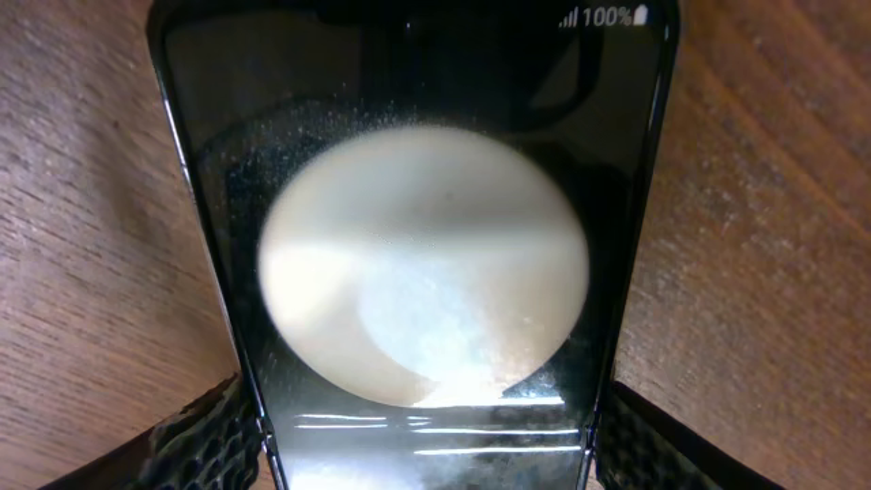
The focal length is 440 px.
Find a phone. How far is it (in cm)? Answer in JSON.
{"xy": [289, 75], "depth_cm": 6.4}
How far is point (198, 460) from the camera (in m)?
0.068
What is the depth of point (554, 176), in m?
0.070
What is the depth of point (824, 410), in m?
0.100
